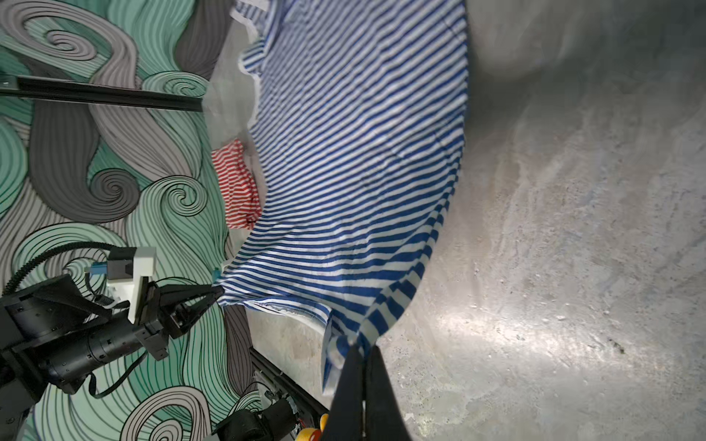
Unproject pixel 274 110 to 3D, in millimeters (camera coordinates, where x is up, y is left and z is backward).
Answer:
(150, 133, -373)

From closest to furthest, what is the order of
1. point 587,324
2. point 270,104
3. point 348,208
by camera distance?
point 587,324, point 348,208, point 270,104

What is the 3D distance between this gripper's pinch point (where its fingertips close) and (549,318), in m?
0.15

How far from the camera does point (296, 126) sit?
1.095 feet

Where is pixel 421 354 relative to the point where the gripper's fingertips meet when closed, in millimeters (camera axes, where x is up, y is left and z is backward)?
(-86, -64, -169)

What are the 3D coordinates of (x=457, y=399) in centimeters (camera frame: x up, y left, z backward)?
(-16.6, -9.1, -24.0)

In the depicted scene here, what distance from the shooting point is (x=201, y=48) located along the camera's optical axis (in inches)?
22.46

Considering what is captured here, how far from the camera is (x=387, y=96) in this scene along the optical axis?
0.23 m

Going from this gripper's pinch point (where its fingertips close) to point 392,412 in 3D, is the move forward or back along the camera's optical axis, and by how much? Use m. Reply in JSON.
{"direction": "back", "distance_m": 0.032}

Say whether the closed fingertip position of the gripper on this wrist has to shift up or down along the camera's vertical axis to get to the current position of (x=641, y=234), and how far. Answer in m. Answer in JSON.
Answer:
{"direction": "up", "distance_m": 0.041}

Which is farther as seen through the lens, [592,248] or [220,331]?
[220,331]

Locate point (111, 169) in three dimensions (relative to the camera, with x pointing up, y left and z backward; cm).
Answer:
(11.4, 64.4, -63.5)

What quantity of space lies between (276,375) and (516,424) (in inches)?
22.40

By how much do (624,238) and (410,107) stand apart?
0.16 meters

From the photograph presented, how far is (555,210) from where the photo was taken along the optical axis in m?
0.16

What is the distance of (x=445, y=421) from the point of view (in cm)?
25.5

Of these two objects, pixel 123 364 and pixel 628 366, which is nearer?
pixel 628 366

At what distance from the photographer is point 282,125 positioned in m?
0.36

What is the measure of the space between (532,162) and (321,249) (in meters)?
0.22

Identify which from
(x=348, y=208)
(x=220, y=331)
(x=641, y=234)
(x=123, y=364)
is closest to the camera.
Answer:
(x=641, y=234)

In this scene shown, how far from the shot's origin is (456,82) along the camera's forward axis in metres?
0.19

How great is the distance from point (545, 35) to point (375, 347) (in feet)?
0.63

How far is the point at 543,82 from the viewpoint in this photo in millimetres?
155

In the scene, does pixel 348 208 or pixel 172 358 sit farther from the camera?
pixel 172 358

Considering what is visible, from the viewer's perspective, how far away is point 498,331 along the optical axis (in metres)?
0.20

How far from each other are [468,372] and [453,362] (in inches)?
0.56

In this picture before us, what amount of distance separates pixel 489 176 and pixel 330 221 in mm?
174
